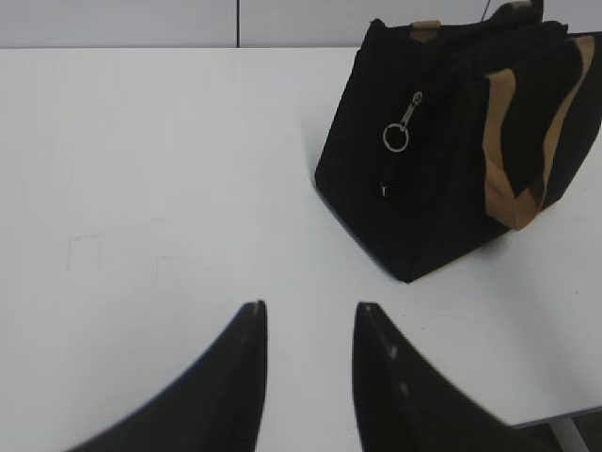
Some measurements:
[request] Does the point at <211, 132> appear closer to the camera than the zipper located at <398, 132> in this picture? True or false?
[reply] false
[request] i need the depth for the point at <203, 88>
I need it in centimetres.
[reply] Estimated at 62.6 centimetres.
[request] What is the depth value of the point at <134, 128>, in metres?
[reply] It's roughly 0.558 metres from the lens.
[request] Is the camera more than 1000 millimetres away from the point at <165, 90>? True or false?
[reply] false
